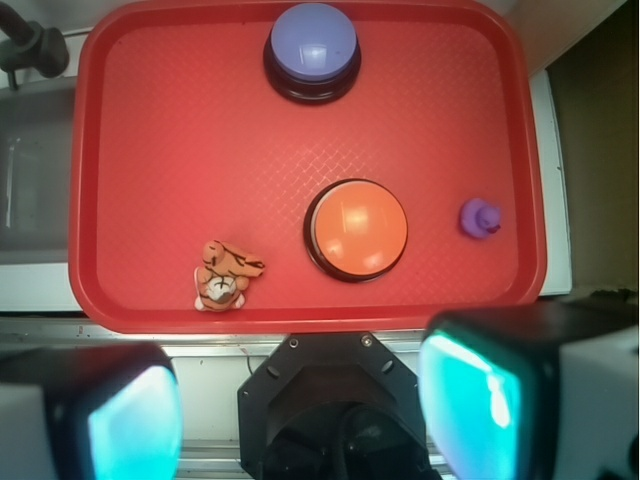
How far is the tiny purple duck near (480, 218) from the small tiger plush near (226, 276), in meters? 0.219 m
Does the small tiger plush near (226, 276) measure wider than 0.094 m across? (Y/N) N
